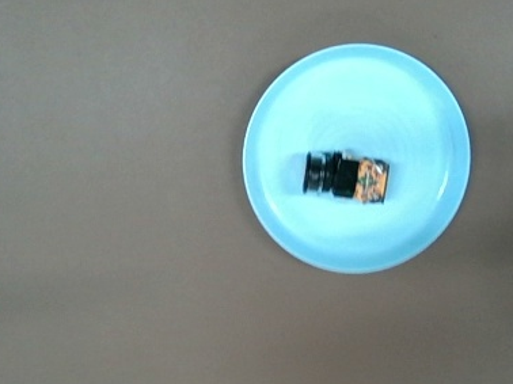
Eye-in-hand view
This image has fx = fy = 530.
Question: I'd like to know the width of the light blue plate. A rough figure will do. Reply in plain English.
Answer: To fit around the light blue plate, the fingers should spread 19 cm.

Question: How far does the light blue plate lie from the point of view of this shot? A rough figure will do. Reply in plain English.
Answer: The range from the camera to the light blue plate is 43 cm.

